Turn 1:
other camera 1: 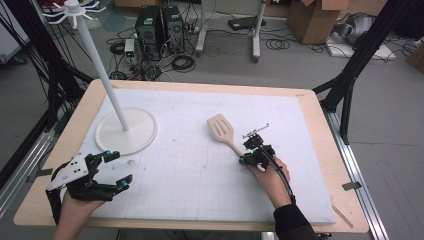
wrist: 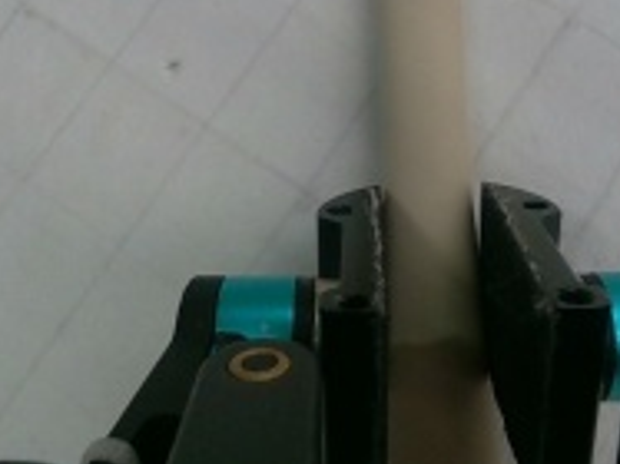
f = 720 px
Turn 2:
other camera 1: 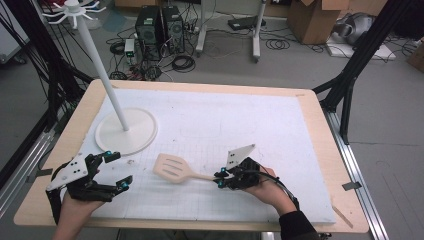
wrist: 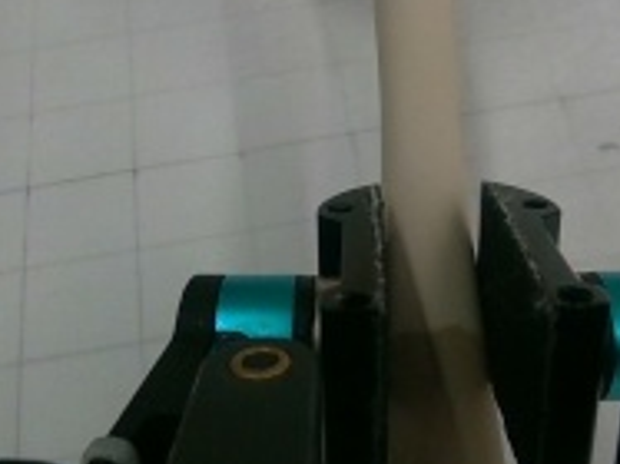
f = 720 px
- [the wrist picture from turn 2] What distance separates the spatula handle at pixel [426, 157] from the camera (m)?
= 0.095
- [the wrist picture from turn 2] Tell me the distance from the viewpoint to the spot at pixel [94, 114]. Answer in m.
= 0.169
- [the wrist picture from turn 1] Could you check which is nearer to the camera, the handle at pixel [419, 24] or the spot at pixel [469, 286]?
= spot at pixel [469, 286]
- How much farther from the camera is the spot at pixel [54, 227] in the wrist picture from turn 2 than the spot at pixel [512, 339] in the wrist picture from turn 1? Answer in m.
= 0.078
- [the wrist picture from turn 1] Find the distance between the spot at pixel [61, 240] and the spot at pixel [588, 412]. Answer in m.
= 0.084
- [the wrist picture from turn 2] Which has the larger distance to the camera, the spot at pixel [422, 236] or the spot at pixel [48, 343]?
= spot at pixel [48, 343]
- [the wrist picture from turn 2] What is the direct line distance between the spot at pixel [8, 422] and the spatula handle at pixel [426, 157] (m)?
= 0.096
